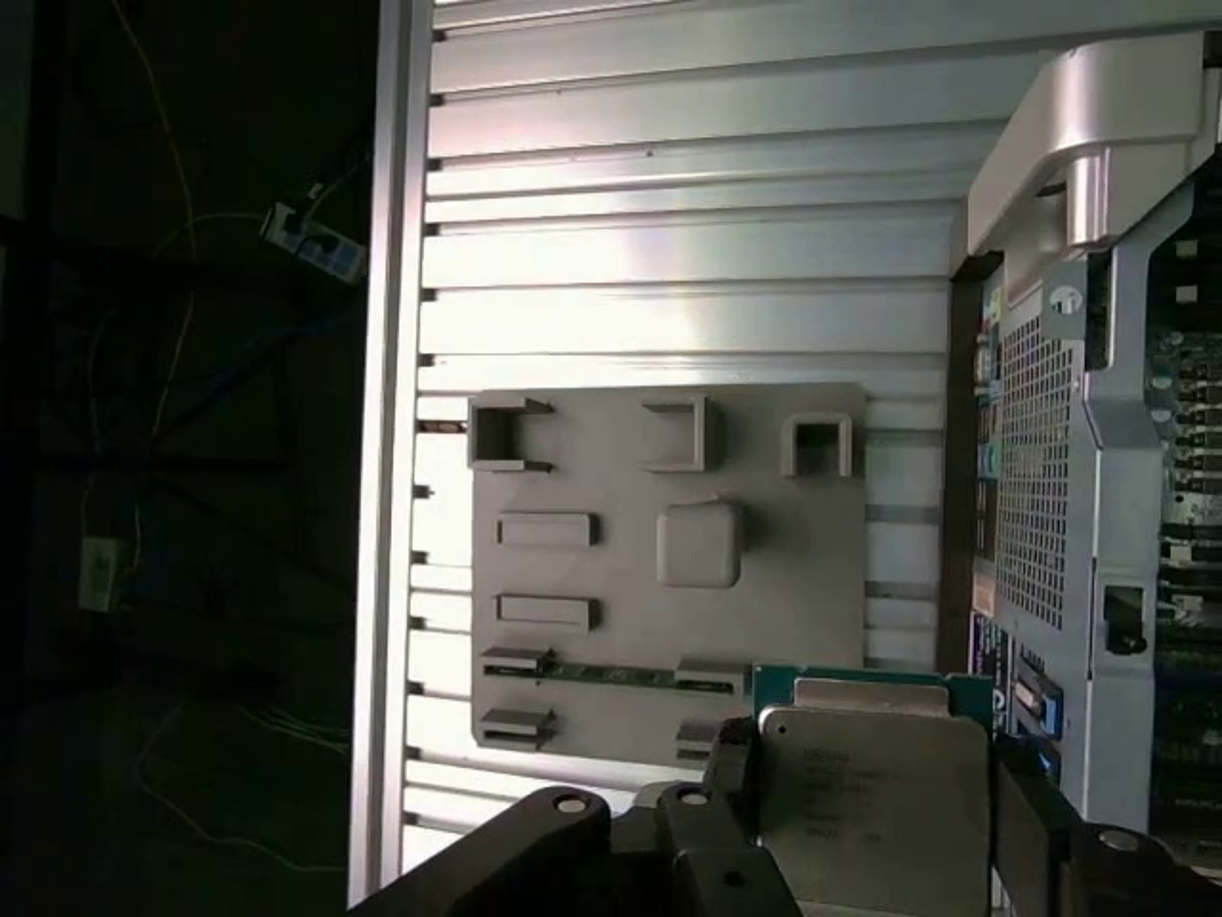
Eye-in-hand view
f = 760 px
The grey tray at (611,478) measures 8 inches across.
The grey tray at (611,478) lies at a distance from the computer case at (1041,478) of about 8 inches.
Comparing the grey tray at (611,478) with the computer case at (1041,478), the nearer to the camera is the computer case.
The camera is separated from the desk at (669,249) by 16 inches.
